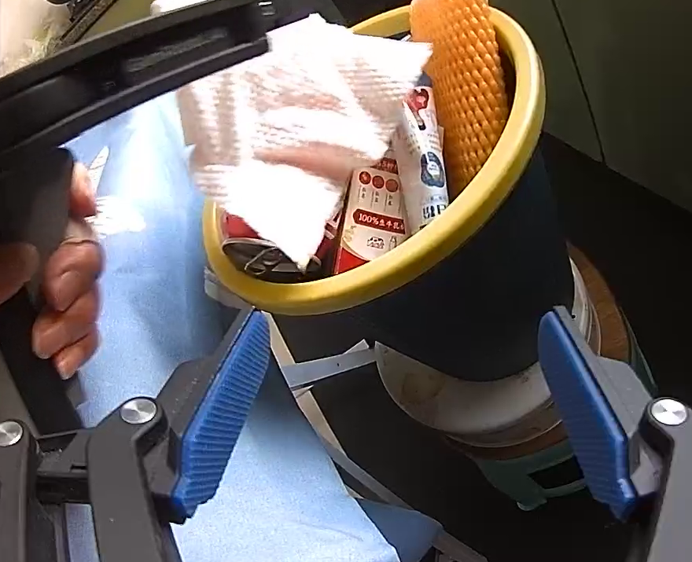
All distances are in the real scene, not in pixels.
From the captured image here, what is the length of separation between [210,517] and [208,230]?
0.177 m

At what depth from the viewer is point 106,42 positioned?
95 mm

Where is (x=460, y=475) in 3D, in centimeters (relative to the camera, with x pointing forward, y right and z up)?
(77.0, 18.4, -34.0)

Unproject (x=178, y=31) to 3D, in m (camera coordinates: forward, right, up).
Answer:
(0.110, -0.046, 0.063)

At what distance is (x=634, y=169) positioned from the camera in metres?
0.702

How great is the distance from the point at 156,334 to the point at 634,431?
24.1 cm

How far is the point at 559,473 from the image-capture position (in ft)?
1.755

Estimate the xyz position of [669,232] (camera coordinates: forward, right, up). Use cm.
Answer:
(70.0, 55.7, 6.4)

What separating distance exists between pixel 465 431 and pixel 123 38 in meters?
0.395

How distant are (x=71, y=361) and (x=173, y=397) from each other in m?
0.087

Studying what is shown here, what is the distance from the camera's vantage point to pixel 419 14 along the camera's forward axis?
25.9 centimetres

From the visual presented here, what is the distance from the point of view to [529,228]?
0.806 ft

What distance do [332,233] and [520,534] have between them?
0.659 meters

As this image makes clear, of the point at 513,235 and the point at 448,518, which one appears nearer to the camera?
the point at 513,235

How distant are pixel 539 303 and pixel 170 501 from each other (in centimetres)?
28.3

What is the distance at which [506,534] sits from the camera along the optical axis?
677mm

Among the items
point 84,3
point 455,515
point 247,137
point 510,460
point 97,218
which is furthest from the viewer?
point 84,3

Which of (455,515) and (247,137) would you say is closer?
(247,137)

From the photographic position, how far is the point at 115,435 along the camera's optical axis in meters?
0.075

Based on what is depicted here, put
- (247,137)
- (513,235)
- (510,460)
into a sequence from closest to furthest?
(247,137)
(513,235)
(510,460)

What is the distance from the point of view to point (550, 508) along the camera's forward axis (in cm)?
65.6

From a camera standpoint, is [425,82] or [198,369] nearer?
[198,369]

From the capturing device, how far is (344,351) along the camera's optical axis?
97.8 cm
